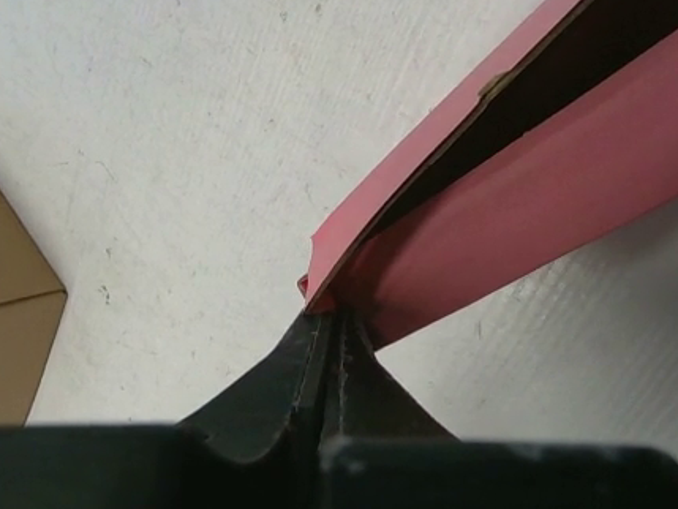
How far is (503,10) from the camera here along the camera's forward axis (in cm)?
18.3

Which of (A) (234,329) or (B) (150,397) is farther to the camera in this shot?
(B) (150,397)

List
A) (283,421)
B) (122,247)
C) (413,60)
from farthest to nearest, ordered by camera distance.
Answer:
1. (122,247)
2. (413,60)
3. (283,421)

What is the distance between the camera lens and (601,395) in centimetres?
18.8

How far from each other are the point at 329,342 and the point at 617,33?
7.2 centimetres

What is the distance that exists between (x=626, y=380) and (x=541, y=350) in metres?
0.027

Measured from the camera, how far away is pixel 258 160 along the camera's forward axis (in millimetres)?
257

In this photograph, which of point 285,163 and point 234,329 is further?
point 234,329

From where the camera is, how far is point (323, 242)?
0.436 feet

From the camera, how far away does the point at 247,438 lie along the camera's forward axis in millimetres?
71

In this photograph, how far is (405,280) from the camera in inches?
4.92

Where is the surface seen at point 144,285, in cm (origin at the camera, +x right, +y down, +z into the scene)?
(-10.1, 1.6, 32.6)

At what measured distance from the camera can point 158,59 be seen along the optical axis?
0.285 m

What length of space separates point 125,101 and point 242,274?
0.355 feet

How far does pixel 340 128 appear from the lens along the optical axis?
0.229m

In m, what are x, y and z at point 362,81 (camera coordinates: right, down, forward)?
(0.008, -0.061, 0.219)

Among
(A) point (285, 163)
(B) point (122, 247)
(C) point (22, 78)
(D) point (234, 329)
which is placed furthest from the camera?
(C) point (22, 78)

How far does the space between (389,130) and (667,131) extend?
0.432 ft

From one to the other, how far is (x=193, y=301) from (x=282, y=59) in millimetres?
127

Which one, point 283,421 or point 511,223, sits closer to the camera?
point 283,421

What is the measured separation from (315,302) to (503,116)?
0.174 feet

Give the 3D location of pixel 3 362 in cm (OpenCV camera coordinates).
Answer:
(-20.3, 6.6, 38.0)

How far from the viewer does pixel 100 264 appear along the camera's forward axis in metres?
0.349
